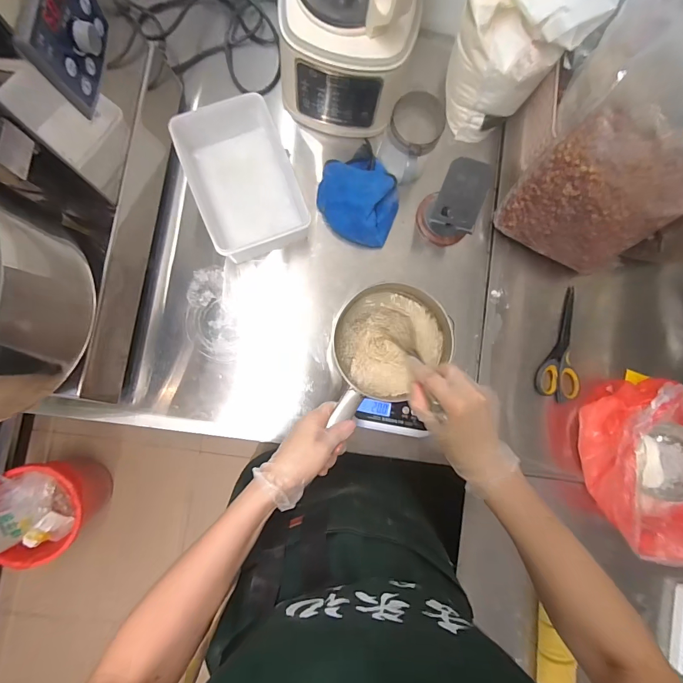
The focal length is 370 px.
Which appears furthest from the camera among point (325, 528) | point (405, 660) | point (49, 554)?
point (49, 554)

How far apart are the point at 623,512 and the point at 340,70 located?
752 mm

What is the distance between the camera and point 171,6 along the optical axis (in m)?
0.62

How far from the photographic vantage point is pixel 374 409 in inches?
23.10

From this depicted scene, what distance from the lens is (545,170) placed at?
1.742 ft

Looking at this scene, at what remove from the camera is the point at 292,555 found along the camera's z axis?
1.405ft

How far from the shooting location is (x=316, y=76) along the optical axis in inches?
20.46

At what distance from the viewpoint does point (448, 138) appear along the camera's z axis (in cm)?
65.9

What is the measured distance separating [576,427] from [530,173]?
0.42 m

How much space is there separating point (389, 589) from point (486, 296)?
475mm

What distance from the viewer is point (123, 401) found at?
1.885 ft

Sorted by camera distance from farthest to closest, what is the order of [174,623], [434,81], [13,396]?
[434,81] → [13,396] → [174,623]

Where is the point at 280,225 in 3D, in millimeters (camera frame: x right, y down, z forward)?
(-101, -191, 615)

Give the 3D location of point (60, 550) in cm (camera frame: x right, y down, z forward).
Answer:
(-82.6, 61.5, 109.7)

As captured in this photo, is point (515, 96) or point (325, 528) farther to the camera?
point (515, 96)

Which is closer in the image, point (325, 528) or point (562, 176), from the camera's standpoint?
point (325, 528)

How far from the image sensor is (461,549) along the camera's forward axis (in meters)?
0.61

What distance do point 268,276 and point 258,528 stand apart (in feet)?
1.25

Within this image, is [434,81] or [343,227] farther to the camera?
[434,81]

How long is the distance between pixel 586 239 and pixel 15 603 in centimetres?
190.2

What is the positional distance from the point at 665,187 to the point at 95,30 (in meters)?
0.68

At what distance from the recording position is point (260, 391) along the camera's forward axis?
2.028ft

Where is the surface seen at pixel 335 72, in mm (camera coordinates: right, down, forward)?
(-8, -368, 510)
